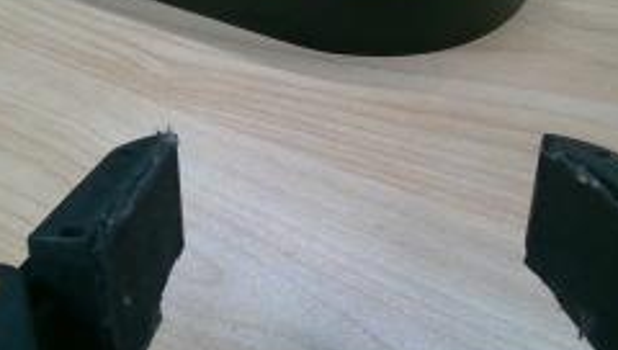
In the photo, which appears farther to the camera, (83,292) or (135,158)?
(135,158)

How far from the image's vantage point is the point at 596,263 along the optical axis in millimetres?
81

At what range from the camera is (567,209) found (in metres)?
0.087

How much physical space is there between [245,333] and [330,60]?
105 mm

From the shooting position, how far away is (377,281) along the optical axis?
0.145m

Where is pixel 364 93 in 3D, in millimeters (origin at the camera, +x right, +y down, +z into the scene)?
(19, -28, 190)

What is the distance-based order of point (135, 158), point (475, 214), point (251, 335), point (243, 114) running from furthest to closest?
point (243, 114), point (475, 214), point (251, 335), point (135, 158)

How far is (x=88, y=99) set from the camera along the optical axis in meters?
0.185

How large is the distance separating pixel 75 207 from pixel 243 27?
0.488ft

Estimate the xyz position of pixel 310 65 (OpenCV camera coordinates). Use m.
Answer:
(0.000, -0.039, 0.198)

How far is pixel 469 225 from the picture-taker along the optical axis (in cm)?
15.7

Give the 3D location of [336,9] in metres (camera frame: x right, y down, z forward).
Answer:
(0.009, -0.057, 0.188)

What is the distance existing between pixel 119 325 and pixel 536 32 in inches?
7.72

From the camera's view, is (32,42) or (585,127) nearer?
(585,127)

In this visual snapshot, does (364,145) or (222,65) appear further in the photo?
(222,65)

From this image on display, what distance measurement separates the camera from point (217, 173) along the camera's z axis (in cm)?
16.6

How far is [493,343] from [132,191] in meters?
0.097

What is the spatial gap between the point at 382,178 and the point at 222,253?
0.052 m

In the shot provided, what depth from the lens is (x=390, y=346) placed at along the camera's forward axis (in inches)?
5.31

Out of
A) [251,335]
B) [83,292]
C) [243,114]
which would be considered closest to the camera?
[83,292]

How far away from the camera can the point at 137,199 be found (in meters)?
0.078

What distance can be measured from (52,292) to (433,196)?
0.382 ft

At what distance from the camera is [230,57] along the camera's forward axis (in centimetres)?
20.0
